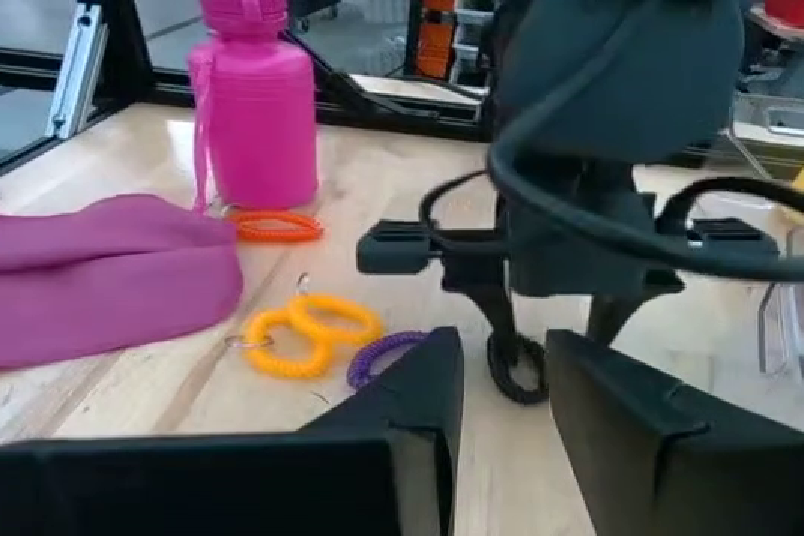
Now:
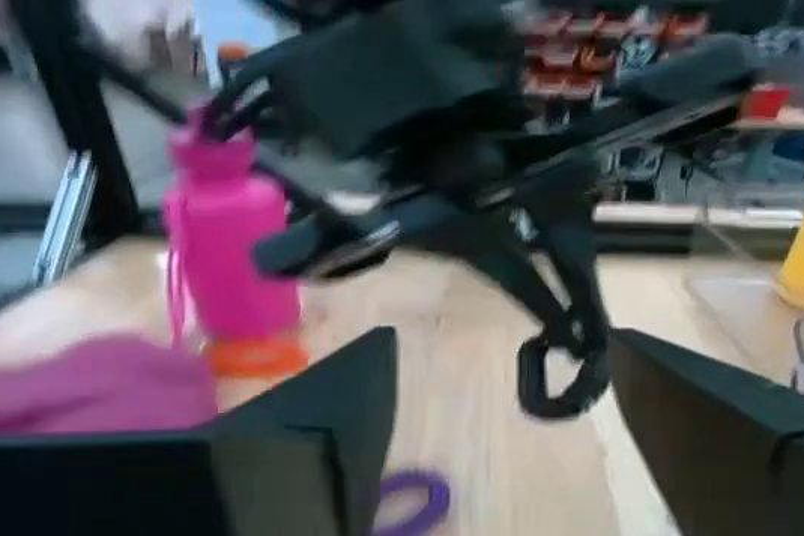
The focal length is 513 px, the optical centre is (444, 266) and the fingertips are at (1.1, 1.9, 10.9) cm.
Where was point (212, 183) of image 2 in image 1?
[241, 45]
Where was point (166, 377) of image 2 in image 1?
[191, 237]
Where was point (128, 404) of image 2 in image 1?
[156, 259]
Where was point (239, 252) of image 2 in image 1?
[265, 122]
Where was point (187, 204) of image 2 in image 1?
[215, 65]
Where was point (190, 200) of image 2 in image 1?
[218, 60]
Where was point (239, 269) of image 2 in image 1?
[264, 139]
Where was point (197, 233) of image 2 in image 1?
[224, 97]
